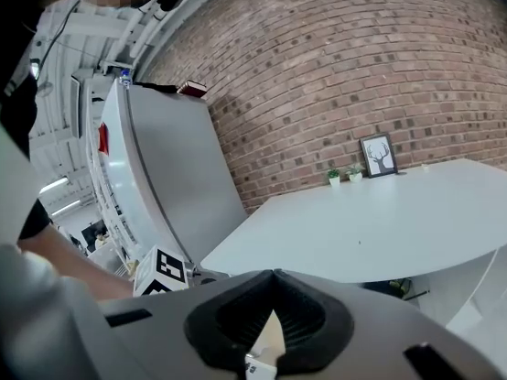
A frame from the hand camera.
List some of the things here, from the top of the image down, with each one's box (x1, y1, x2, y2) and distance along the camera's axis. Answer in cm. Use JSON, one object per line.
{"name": "book", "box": [178, 81, 208, 98], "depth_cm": 56.1}
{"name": "black framed deer picture", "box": [361, 134, 398, 178], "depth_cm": 56.4}
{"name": "small potted plant", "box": [346, 163, 362, 183], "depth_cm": 59.5}
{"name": "small potted plant", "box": [327, 168, 340, 188], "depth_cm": 64.9}

